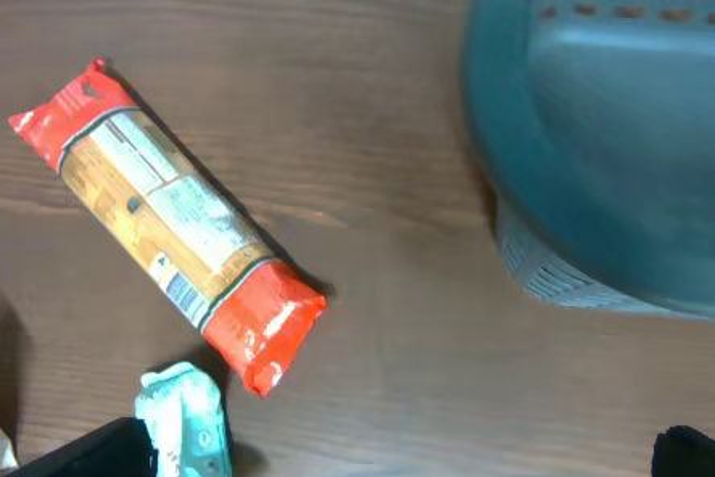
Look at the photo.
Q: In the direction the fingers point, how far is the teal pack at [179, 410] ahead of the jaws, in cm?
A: 20.5 cm ahead.
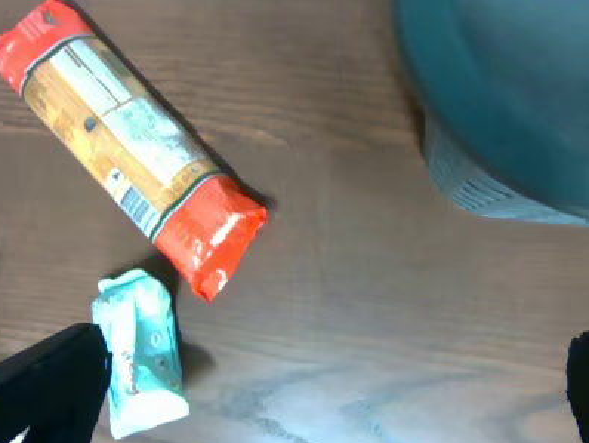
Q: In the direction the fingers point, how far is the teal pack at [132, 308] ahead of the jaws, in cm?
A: 20.7 cm ahead.
